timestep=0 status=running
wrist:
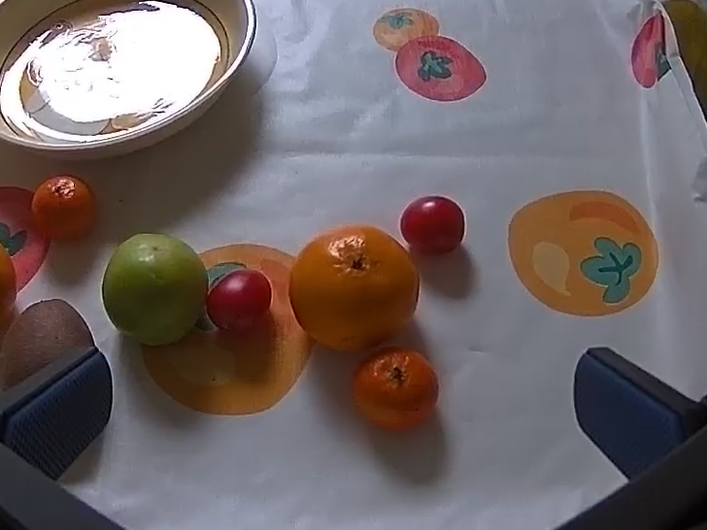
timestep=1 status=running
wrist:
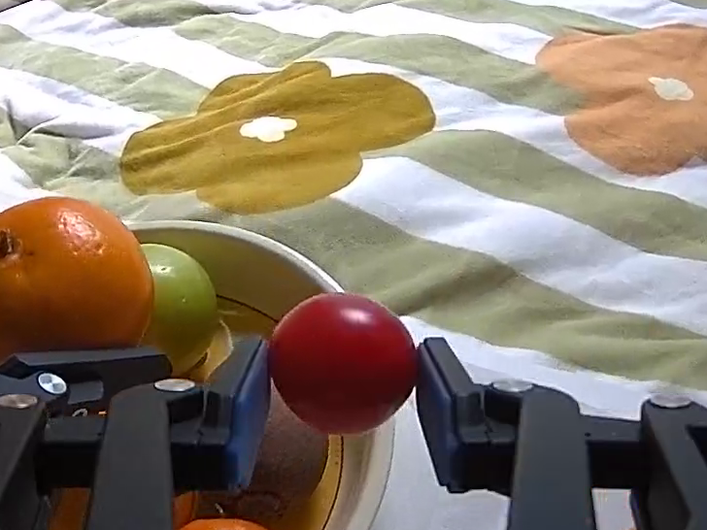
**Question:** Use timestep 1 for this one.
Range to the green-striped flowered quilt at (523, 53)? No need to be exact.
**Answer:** ~765 mm

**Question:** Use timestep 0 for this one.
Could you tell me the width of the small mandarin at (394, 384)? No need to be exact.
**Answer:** ~39 mm

